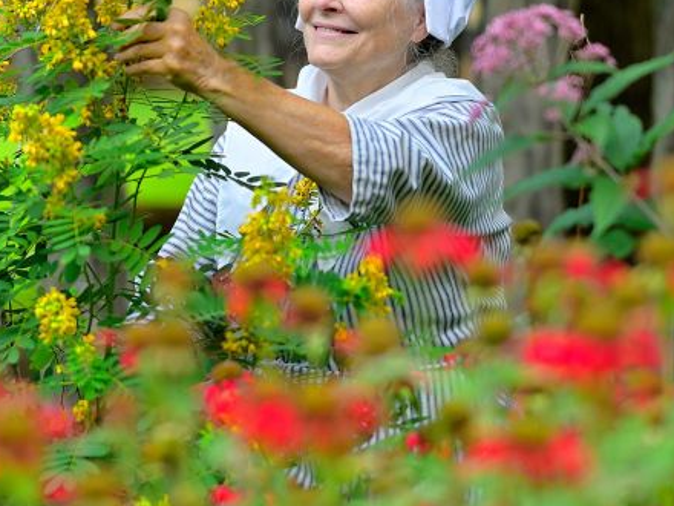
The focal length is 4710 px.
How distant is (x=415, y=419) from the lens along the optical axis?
5.78 m

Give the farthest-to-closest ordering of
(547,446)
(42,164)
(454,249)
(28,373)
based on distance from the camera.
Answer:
(28,373) → (42,164) → (454,249) → (547,446)

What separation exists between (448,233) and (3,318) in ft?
7.49

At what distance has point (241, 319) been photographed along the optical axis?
19.5 feet

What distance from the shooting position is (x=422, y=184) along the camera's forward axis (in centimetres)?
728

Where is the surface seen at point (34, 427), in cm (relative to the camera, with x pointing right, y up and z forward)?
(-25, -15, 396)

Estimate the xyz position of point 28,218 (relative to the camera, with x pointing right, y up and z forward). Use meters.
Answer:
(-0.41, 0.05, 6.19)

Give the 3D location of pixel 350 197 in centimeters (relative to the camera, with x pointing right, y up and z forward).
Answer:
(2, 8, 706)

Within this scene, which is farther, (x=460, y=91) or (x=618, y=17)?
(x=618, y=17)

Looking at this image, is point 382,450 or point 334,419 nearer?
point 334,419

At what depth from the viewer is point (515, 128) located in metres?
11.2

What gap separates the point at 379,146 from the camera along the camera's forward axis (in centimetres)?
708

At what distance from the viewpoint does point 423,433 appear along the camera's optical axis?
185 inches

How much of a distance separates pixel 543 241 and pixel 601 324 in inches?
72.9

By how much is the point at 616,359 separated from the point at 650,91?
30.2 feet

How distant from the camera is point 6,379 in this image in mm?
6584

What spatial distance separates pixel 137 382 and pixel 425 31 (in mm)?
2236

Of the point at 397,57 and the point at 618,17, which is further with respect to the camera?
the point at 618,17

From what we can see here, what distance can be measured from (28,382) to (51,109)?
0.50 meters

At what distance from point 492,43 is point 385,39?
7.67ft

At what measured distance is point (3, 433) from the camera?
11.4 feet

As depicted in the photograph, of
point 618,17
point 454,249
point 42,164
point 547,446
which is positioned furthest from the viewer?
point 618,17

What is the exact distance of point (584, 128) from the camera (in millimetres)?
5232
